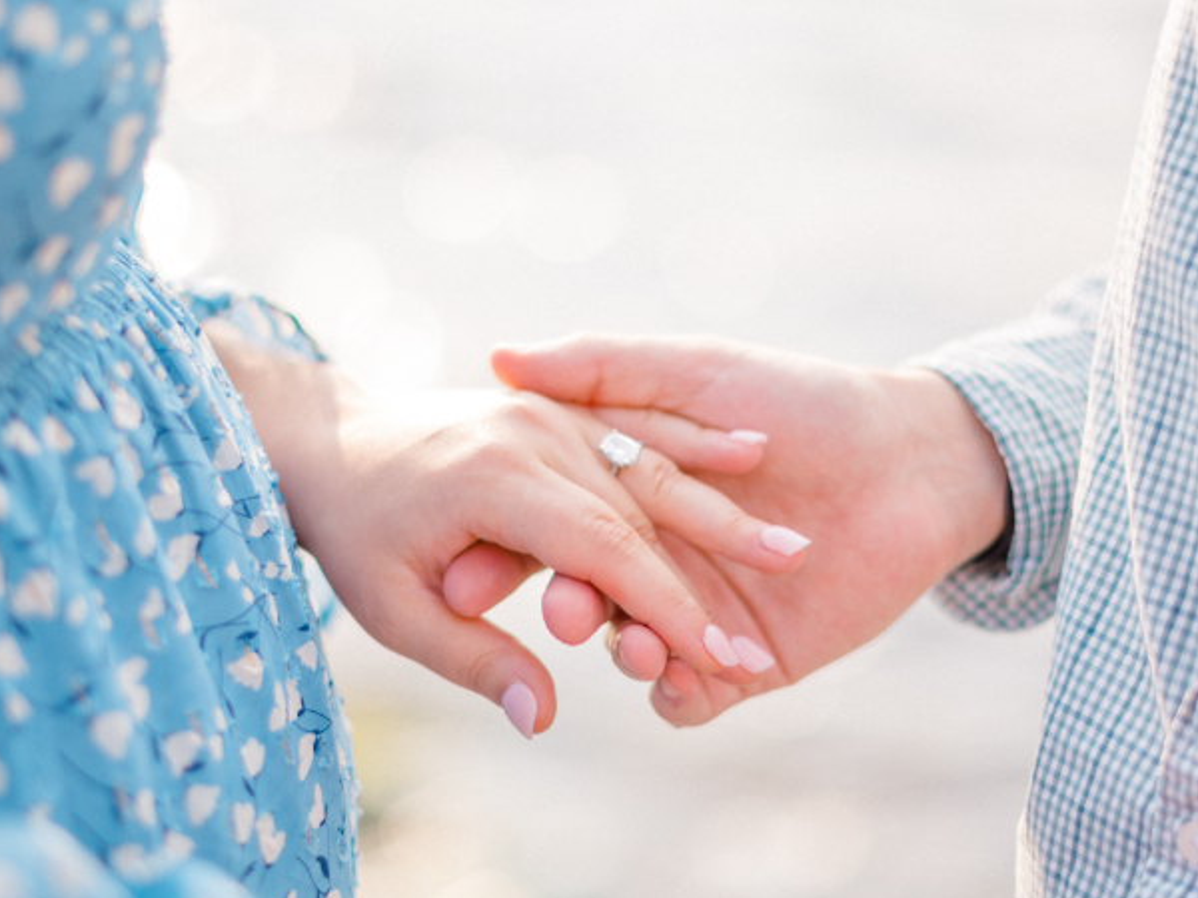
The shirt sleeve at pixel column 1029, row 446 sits 29.3 in from the camera.
